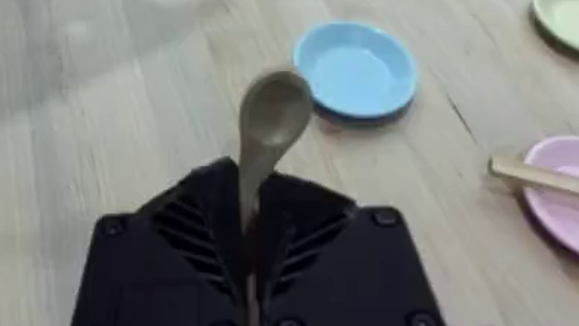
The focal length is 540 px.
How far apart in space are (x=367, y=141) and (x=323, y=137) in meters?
0.03

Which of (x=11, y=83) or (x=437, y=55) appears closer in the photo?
(x=11, y=83)

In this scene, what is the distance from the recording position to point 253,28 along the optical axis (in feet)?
1.17

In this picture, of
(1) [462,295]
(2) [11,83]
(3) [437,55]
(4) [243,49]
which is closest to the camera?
(1) [462,295]

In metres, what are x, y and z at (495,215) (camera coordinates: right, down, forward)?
(0.111, 0.028, 0.308)

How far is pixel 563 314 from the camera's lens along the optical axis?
0.929 feet

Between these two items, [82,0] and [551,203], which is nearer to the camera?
[551,203]

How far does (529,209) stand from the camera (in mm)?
314

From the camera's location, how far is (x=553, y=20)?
39.9 cm

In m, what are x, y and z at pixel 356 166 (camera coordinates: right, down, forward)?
(0.037, 0.002, 0.310)

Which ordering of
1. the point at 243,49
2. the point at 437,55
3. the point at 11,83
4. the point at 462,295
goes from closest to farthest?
the point at 462,295 < the point at 11,83 < the point at 243,49 < the point at 437,55

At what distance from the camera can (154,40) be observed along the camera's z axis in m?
0.34

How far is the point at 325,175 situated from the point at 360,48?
101 mm

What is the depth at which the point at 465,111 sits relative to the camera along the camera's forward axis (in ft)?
1.13

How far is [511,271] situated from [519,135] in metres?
0.09

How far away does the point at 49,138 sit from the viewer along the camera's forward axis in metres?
0.29

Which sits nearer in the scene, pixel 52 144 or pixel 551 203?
pixel 52 144

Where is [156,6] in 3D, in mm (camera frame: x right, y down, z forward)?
(-90, -106, 355)

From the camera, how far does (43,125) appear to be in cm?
29.1

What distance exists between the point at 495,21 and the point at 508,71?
0.05 m

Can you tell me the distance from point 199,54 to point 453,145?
0.541 ft

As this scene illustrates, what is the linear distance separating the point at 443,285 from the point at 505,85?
6.04 inches

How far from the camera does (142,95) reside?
313 mm
